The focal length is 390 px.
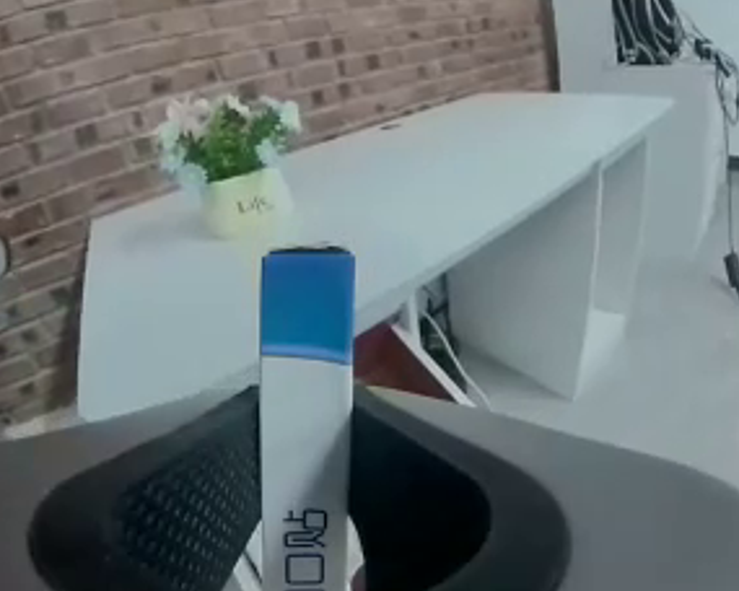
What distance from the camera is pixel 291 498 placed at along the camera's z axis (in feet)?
0.351

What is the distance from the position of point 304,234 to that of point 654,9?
4.879 feet

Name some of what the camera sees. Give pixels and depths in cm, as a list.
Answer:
- slim blue-topped box (302,431): 10.2 cm

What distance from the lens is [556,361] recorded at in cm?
106.1

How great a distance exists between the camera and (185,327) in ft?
1.125

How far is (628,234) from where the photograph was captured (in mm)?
1013

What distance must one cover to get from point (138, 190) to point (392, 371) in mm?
604

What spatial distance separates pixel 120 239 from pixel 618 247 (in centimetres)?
122.2

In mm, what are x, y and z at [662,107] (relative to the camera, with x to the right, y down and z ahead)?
(666, -372, 712)

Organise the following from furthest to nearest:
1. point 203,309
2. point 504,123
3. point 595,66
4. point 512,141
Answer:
point 595,66, point 504,123, point 512,141, point 203,309

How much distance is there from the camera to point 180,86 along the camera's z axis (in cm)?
65.7

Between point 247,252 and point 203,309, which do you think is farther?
point 247,252

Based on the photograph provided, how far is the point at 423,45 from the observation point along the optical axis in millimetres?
979

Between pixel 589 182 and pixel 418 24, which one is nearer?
pixel 589 182

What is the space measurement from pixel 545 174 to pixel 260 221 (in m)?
0.394

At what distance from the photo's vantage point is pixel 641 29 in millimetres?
1057

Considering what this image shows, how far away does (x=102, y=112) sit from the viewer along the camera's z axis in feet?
1.931

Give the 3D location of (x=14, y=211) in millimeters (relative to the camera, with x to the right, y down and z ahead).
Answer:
(-671, -122, 563)
